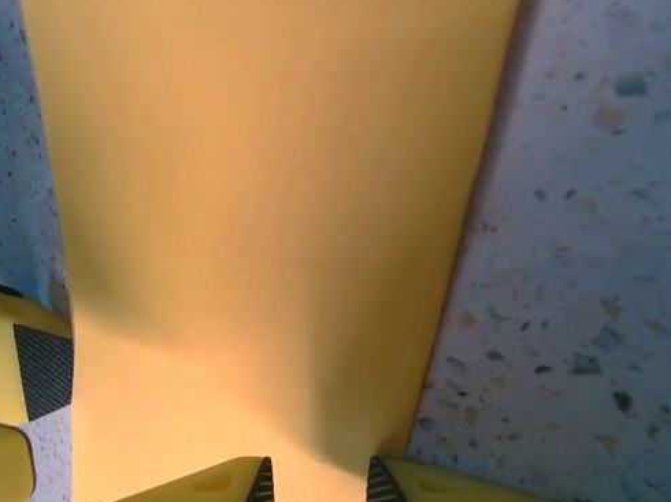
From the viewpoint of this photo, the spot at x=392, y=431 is 8.6 centimetres away.
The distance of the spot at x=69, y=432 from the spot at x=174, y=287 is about 10.6 centimetres.
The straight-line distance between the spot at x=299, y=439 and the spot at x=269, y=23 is 7.2 centimetres.
